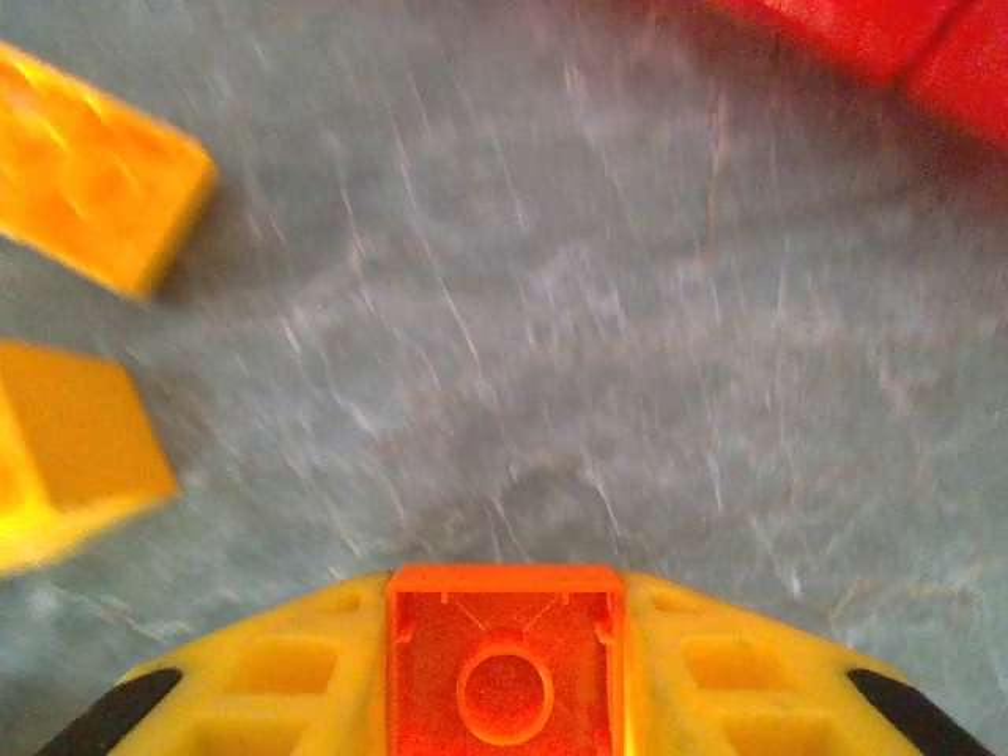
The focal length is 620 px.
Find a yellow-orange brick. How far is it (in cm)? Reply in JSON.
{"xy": [103, 185], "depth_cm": 11.9}
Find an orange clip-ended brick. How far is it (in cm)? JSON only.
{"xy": [506, 652], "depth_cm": 8.0}
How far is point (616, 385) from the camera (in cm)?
13.5
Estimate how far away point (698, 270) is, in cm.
13.7
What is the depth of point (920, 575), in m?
0.13
